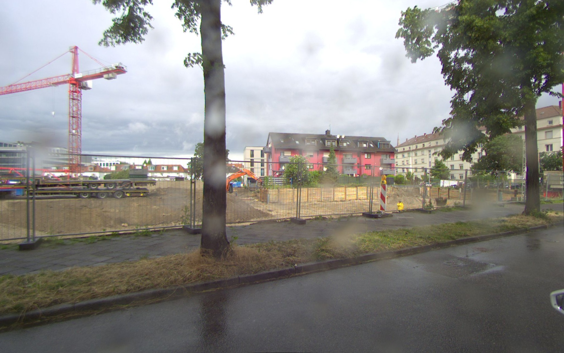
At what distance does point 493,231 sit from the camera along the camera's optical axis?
8.72 m

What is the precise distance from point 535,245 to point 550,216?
3.97 feet

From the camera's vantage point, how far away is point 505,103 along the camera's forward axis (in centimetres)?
1070

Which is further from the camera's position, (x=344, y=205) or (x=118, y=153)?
(x=344, y=205)

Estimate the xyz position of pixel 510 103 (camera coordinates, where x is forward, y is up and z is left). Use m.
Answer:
(10.71, 2.69, -8.40)

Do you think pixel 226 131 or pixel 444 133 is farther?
pixel 444 133

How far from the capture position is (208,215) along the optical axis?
4.87 m

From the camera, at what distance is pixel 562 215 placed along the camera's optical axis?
1178 centimetres

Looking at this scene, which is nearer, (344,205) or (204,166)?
(204,166)

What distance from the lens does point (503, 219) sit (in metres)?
10.4

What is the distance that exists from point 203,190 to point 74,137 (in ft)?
297

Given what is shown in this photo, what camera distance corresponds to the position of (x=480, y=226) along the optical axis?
889cm

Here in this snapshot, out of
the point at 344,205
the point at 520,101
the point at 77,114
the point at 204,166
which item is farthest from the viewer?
the point at 77,114

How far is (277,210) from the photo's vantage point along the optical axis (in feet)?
117

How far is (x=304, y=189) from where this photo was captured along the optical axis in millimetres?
51866

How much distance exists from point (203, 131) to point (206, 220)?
4.69 feet

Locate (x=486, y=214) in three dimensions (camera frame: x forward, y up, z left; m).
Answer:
(11.48, -1.35, -8.03)

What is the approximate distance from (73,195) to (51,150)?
26.9m

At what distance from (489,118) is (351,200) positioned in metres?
38.5

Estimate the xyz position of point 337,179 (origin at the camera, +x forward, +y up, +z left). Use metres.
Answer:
(61.52, -0.17, -11.24)

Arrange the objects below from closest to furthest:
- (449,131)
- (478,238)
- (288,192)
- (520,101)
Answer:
(478,238) < (520,101) < (449,131) < (288,192)

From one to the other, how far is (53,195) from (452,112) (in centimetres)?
3350

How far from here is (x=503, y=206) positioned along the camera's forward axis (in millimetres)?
14855
